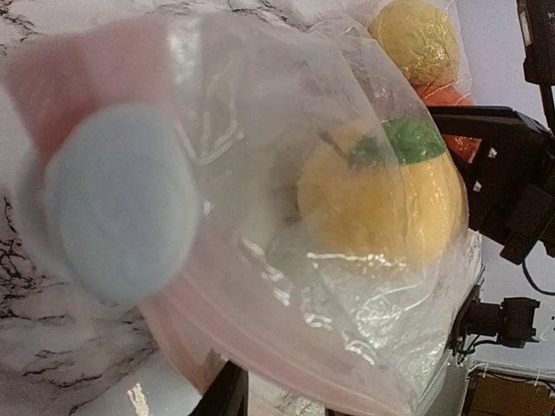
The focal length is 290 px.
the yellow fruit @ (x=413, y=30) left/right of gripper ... Right
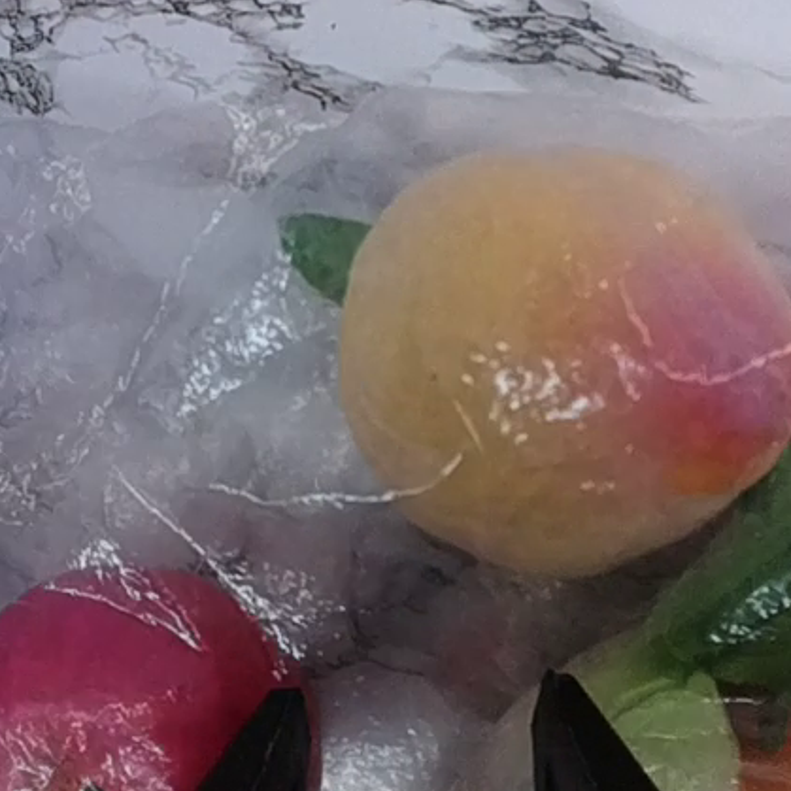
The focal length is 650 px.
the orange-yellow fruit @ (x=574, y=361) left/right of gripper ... Right
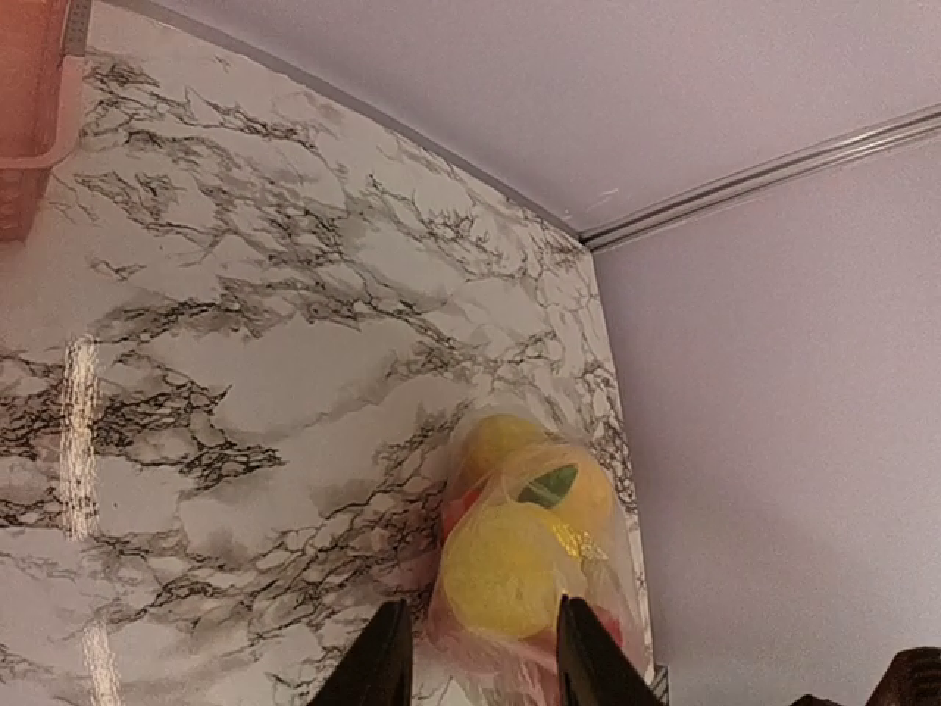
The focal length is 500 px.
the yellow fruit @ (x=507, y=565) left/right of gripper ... Right
